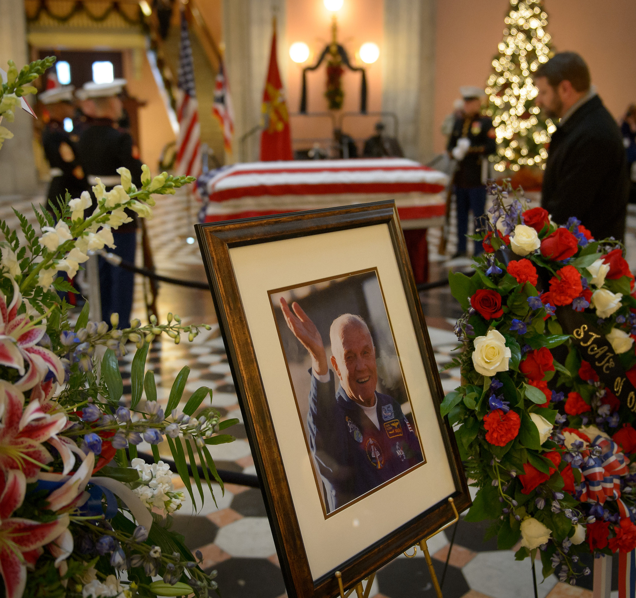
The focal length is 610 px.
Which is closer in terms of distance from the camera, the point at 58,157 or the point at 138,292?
the point at 58,157

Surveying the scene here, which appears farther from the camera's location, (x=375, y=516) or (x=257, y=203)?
(x=257, y=203)

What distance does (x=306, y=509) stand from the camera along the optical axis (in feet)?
2.91

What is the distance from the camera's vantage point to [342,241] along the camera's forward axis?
1035mm

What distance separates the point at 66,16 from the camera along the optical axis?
18.6m

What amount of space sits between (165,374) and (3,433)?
3.80 m

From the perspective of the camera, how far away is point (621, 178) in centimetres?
258

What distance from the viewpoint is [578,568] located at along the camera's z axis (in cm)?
198

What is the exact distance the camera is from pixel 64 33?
62.0 ft

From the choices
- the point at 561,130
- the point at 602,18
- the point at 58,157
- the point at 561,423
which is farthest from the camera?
the point at 602,18

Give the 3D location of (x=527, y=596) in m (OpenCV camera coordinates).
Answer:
(0.67, 0.95, 1.96)

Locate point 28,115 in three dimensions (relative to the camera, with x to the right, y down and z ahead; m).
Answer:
(-6.88, -4.36, 14.62)

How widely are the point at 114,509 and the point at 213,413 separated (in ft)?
0.53

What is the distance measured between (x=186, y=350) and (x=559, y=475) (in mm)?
4051

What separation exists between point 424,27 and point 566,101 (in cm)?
1115

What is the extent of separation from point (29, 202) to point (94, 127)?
36.7 ft

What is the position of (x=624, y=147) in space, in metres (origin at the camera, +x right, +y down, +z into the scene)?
(1.24, -0.61, 2.49)

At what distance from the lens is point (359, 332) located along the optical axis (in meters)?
1.04

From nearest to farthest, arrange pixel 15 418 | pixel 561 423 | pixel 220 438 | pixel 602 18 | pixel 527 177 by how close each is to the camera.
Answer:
pixel 15 418 < pixel 220 438 < pixel 561 423 < pixel 527 177 < pixel 602 18

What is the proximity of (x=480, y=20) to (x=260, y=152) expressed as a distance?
22.6 ft

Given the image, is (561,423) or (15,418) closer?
(15,418)

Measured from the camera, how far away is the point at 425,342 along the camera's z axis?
3.72 feet

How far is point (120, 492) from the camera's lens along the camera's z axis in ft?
2.40
